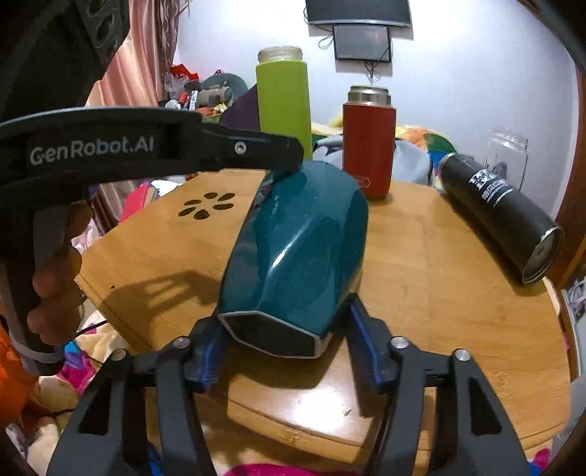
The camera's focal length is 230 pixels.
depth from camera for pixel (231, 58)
56.5 inches

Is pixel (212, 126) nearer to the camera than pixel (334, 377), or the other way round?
pixel (212, 126)

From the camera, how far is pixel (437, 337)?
4.0 inches

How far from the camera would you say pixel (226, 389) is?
3.6 inches

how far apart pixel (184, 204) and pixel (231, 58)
77.3 inches

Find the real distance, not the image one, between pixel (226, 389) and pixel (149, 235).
7.6 inches

